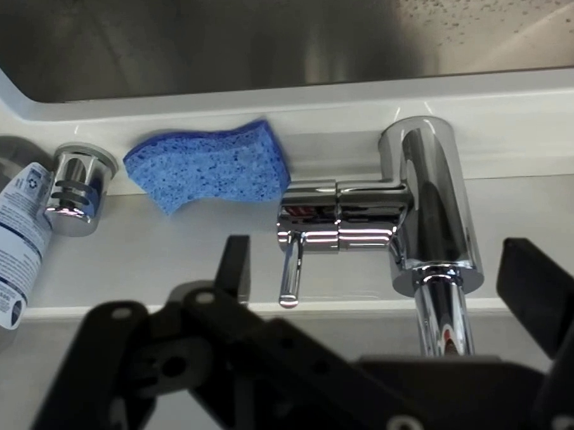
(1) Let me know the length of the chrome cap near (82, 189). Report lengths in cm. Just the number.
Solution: 6.9
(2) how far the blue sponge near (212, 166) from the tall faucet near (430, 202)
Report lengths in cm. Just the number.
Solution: 15.3
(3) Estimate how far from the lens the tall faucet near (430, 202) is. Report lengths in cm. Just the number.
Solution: 28.5
